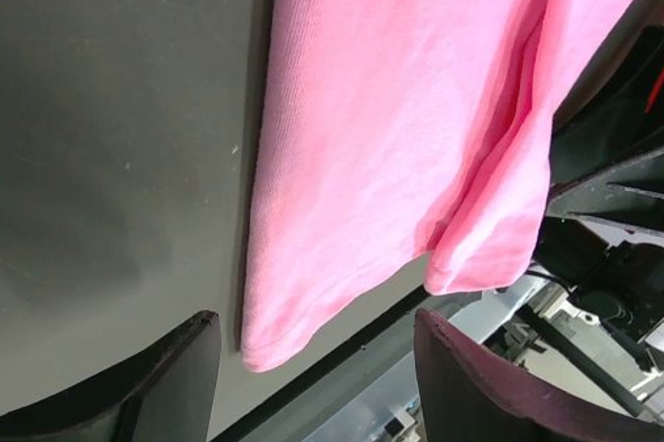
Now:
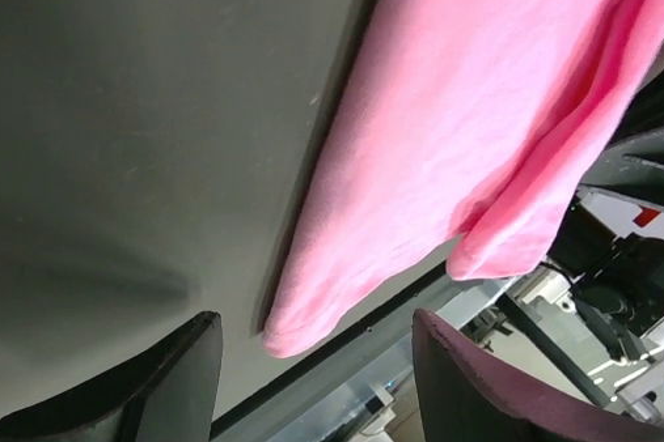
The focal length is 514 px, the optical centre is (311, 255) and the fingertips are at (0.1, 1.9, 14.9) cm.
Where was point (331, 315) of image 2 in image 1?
[301, 332]
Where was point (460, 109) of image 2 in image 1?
[379, 145]
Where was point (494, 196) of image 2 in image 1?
[450, 215]
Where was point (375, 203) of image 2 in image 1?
[320, 228]
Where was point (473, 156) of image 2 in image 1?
[412, 181]
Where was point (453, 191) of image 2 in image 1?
[404, 214]
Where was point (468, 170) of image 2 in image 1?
[412, 194]
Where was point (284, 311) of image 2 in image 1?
[251, 329]
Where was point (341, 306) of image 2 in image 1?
[311, 323]
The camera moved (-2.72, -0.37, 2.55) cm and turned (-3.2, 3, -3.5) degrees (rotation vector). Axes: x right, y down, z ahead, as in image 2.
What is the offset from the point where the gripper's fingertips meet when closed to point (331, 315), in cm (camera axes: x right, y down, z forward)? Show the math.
Match in image 1: (301, 332)
Lens distortion: small
With the camera's turn undone = (301, 332) rotated by (3.2, -3, 3.5) degrees = (270, 301)
Disparity in x = 270 - 331 = -61 px
Pixels from centre = 270 - 311 = -41 px
Depth = (focal length * move right - pixels from centre * move ahead) / disparity = (514 * (-2.72) - (-41) * 2.55) / (-61) = (-1398.08 - (-104.55)) / (-61) = -1293.53 / (-61) = 21.2 cm
Right of the camera = (x - centre x) * depth / focal length = (331 - 311) * 21.2 / 514 = 0.8 cm
Down from the camera = (y - centre y) * depth / focal length = (315 - 255) * 21.2 / 514 = 2.5 cm
Offset = (right, down, depth) - fingertips = (0.8, 2.5, 21.2) - (0.1, 1.9, 14.9) = (0.7, 0.6, 6.3) cm
Between the fingers? no
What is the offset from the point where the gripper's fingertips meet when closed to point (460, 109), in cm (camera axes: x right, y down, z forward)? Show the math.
Match in image 1: (379, 145)
Lens distortion: small
With the camera's turn undone = (379, 145) rotated by (3.2, -3, 3.5) degrees = (360, 119)
Disparity in x = 360 - 460 = -100 px
Pixels from centre = 360 - 311 = 49 px
Depth = (focal length * move right - pixels from centre * move ahead) / disparity = (514 * (-2.72) - 49 * 2.55) / (-100) = (-1398.08 - 124.95) / (-100) = -1523.03 / (-100) = 15.2 cm
Right of the camera = (x - centre x) * depth / focal length = (460 - 311) * 15.2 / 514 = 4.4 cm
Down from the camera = (y - centre y) * depth / focal length = (109 - 255) * 15.2 / 514 = -4.3 cm
Offset = (right, down, depth) - fingertips = (4.4, -4.3, 15.2) - (0.1, 1.9, 14.9) = (4.3, -6.2, 0.3) cm
Between the fingers? no
